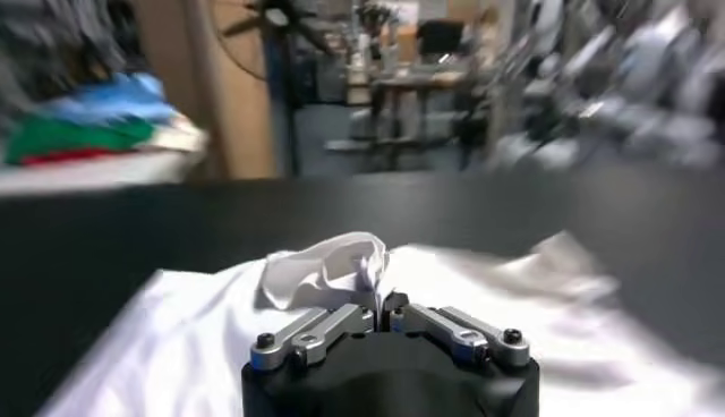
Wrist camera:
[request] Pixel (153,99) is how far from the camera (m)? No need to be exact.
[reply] 0.86 m
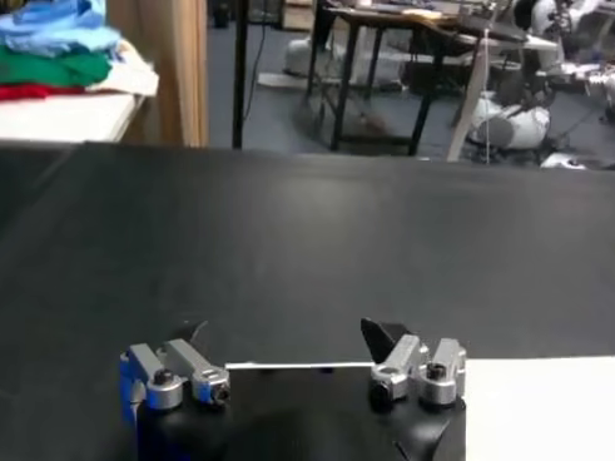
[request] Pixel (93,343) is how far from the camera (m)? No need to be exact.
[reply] 0.28 m
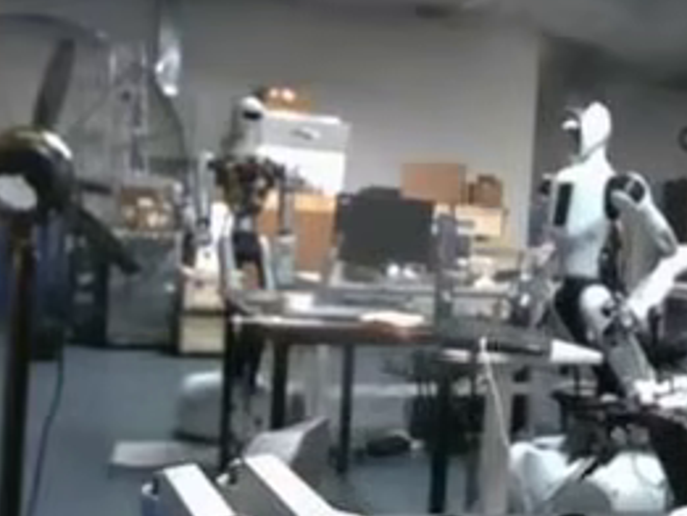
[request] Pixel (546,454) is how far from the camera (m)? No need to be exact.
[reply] 2.95 m
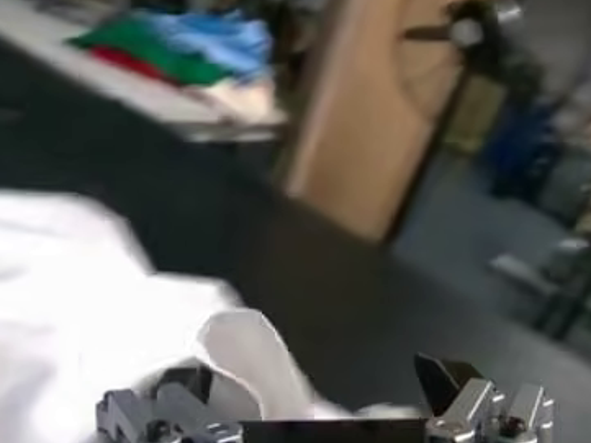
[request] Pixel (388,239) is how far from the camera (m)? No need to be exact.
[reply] 1.50 m
